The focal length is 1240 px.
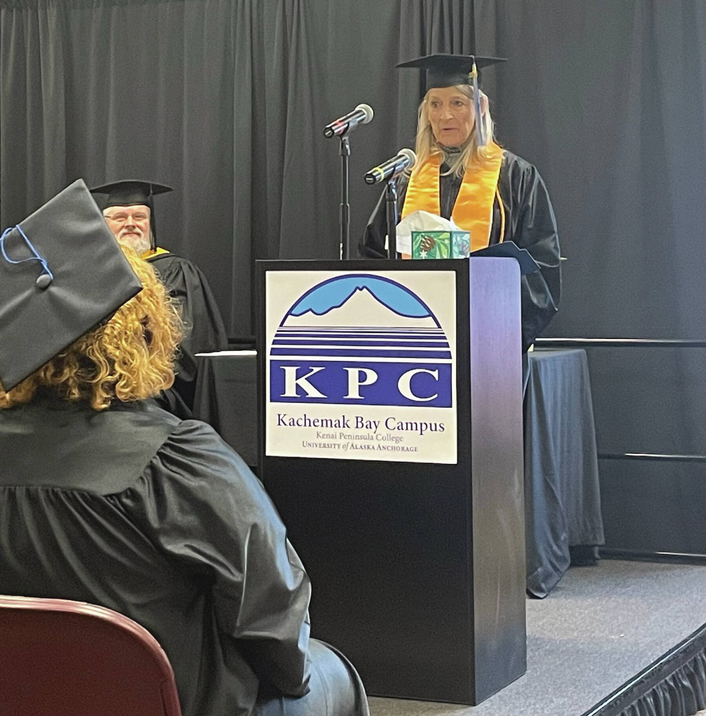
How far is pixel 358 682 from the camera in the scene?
221 centimetres

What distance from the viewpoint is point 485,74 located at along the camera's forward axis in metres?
5.18

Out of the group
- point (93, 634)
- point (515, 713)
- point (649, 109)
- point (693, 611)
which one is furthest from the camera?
point (649, 109)

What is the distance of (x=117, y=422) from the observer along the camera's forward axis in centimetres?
185

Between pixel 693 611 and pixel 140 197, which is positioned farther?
pixel 140 197

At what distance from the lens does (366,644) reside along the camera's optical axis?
3027mm

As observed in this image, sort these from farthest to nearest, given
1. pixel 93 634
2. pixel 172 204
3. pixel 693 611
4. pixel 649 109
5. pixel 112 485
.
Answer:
pixel 172 204, pixel 649 109, pixel 693 611, pixel 112 485, pixel 93 634

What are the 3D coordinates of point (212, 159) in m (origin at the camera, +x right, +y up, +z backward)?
(-0.66, 0.94, -5.86)

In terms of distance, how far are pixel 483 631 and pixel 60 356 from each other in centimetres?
149

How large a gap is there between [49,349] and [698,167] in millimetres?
3734

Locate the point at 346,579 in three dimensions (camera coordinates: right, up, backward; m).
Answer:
(-0.02, -0.54, -3.04)

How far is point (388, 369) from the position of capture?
114 inches

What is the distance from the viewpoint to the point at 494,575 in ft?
9.91

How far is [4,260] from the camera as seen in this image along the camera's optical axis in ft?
6.12

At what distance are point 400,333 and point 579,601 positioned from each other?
1.71 m

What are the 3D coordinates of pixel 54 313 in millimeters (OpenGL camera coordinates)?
(-432, 65, -1802)

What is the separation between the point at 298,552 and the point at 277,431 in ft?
1.01

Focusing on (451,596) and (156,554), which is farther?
(451,596)

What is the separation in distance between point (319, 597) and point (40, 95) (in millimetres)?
4036

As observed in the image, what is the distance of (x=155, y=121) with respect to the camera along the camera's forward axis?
6.04 m

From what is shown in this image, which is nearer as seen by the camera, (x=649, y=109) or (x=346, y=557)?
(x=346, y=557)

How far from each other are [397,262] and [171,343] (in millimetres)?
985

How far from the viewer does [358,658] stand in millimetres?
3037
